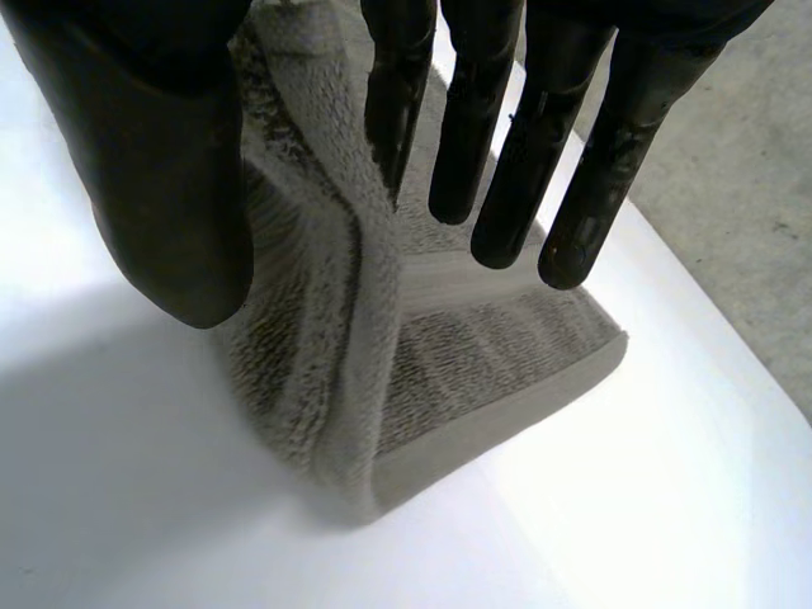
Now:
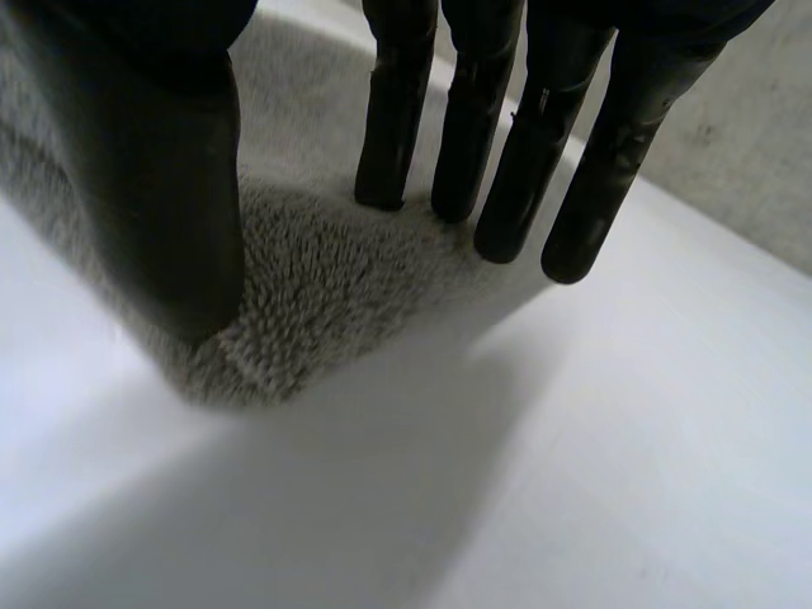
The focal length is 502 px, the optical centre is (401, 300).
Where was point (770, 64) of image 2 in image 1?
[712, 66]
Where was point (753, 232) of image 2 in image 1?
[652, 214]
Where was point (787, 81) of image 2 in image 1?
[719, 87]
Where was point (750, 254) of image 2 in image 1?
[642, 231]
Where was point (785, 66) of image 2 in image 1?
[723, 73]
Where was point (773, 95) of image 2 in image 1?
[705, 96]
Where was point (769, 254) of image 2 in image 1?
[659, 236]
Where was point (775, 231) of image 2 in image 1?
[670, 218]
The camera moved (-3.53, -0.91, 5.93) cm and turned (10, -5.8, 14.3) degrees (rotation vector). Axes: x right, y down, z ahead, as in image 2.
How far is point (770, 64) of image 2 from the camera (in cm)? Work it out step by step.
In image 1: (712, 66)
Lens distortion: small
Corrected for the turn = (712, 66) rotated by (-10, 5.8, -14.3) degrees = (701, 81)
Shift in x = 701 - 770 = -69 px
Pixels from centre = 701 - 401 = 300 px
Depth = (focal length * move right - pixels from centre * move ahead) / shift = (502 * (-3.53) - 300 * 5.93) / (-69) = (-1772.06 - 1779) / (-69) = -3551.06 / (-69) = 51.5 cm
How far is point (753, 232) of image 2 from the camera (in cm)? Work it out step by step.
In image 1: (652, 214)
Lens distortion: small
Corrected for the turn = (652, 214) rotated by (-10, 5.8, -14.3) degrees = (691, 232)
Shift in x = 691 - 753 = -62 px
Pixels from centre = 691 - 401 = 290 px
Depth = (focal length * move right - pixels from centre * move ahead) / shift = (502 * (-3.53) - 290 * 5.93) / (-62) = (-1772.06 - 1719.7) / (-62) = -3491.76 / (-62) = 56.3 cm
